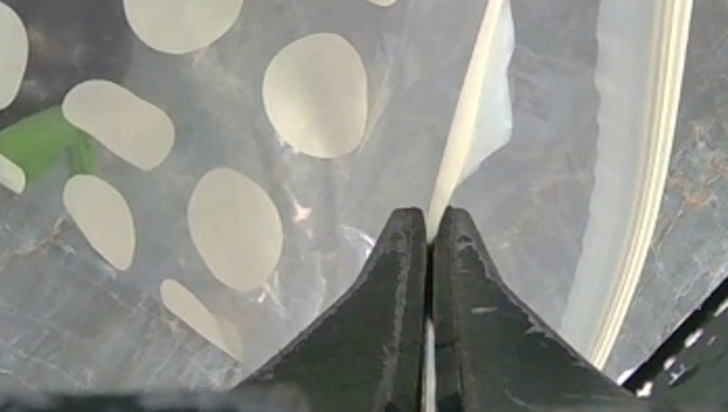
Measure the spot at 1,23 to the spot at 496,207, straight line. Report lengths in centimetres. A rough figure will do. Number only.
19

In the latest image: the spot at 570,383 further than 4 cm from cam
yes

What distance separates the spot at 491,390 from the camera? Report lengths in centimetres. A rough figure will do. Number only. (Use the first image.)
8

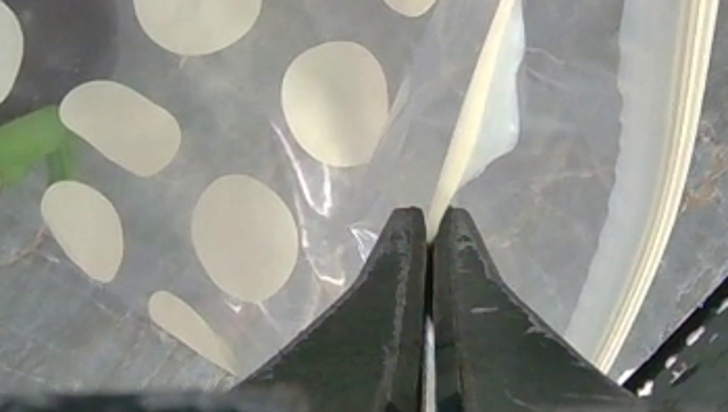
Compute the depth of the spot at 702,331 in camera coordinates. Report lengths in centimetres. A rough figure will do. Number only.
40

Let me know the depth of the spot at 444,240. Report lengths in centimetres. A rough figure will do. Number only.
13

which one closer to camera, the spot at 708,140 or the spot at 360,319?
spot at 360,319

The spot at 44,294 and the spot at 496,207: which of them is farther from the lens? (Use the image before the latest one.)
spot at 496,207

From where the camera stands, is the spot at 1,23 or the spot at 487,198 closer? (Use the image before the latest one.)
spot at 1,23

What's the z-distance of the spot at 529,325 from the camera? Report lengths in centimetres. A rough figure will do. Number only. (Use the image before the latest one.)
9

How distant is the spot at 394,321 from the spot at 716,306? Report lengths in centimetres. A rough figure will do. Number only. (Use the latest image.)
34

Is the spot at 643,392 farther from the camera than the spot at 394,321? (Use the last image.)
yes

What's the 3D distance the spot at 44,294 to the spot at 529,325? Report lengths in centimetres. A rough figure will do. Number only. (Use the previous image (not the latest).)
25

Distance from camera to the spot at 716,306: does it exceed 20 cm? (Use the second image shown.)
yes

